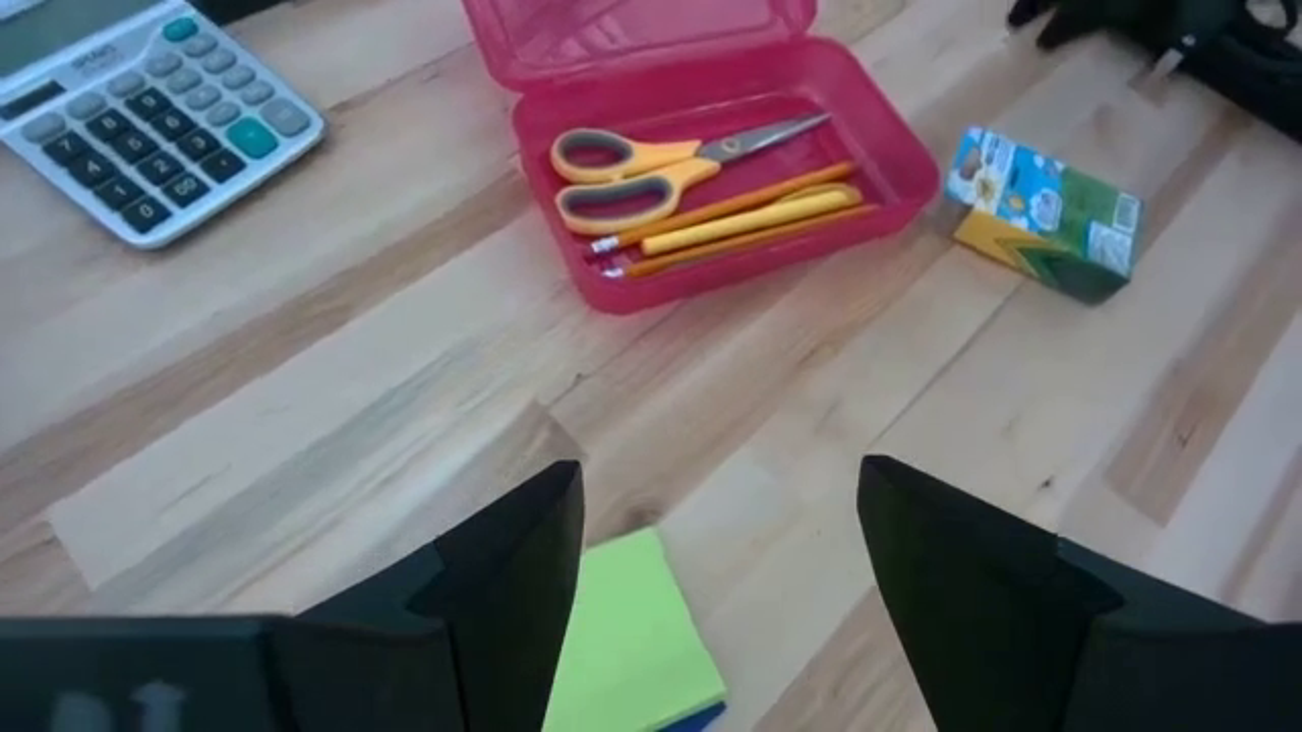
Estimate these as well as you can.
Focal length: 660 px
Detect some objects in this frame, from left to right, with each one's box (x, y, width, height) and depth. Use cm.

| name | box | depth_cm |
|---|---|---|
| white calculator | [0, 0, 326, 250] | 34.9 |
| green sticky note pad | [543, 529, 183, 203] | 26.5 |
| orange-handled scissors | [551, 114, 279, 122] | 38.4 |
| yellow pencil | [590, 161, 266, 93] | 38.7 |
| yellow pencil | [602, 205, 275, 74] | 36.1 |
| yellow highlighter | [641, 183, 222, 73] | 38.8 |
| small juice box | [946, 126, 197, 177] | 38.1 |

